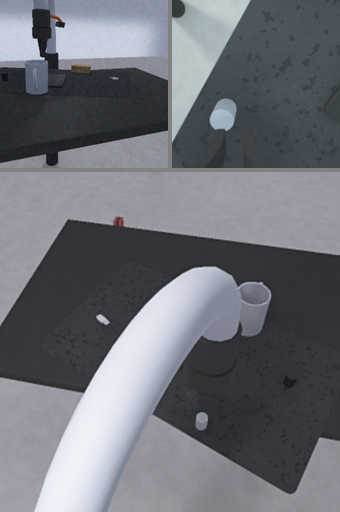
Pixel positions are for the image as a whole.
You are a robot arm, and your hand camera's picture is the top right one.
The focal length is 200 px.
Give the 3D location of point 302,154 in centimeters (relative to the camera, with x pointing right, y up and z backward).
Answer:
(5.3, -8.0, -22.5)

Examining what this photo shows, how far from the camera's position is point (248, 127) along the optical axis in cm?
21.5

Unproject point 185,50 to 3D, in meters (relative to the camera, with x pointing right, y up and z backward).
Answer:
(-0.355, 0.169, -1.000)

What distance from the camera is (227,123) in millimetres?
181

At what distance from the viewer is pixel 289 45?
0.194m

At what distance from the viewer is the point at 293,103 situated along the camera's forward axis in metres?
0.209

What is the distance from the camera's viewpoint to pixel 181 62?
101.5 centimetres

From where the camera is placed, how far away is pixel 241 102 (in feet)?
0.681

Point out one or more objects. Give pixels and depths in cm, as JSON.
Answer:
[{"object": "cap", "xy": [223, 114], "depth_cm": 17.9}]

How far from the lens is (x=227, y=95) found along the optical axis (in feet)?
0.674

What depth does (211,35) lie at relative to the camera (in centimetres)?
98.3
